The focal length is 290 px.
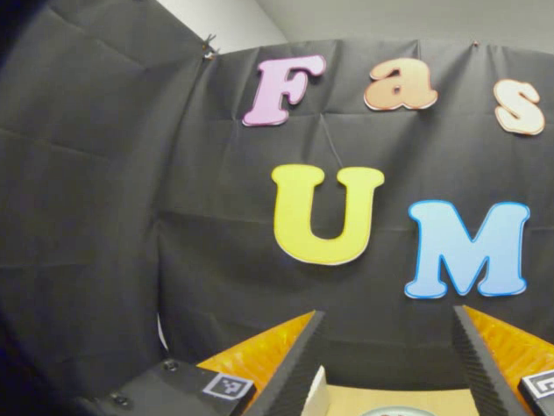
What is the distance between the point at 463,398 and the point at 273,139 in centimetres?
112.7

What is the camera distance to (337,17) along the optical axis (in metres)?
1.999

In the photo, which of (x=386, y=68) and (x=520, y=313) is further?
(x=386, y=68)

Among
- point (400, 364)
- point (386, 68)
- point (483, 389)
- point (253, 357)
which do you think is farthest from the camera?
point (386, 68)

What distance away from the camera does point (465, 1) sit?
1268 mm

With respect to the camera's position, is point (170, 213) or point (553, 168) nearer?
point (553, 168)

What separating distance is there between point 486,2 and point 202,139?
2357mm

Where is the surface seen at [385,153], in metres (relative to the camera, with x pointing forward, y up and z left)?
(0.781, 0.189, -0.320)

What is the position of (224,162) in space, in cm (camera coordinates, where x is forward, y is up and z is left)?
(101.8, 18.0, 20.0)

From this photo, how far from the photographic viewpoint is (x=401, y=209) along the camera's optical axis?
0.724m

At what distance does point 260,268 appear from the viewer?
34.71 inches

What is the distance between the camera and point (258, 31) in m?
2.047

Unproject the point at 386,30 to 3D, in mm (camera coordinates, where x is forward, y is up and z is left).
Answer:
(1948, 1856, -823)

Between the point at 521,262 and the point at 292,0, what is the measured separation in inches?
107.85

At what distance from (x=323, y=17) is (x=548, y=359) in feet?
9.389

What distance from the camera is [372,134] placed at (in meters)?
0.812

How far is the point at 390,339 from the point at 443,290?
0.229 metres

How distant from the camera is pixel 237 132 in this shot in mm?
1029

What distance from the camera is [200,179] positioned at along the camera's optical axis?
3.418ft

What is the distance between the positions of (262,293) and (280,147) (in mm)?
545

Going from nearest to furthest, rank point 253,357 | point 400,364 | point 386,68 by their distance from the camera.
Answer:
point 253,357, point 400,364, point 386,68

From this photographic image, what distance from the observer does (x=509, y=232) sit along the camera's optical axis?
0.553 metres

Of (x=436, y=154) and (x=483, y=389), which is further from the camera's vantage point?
(x=436, y=154)
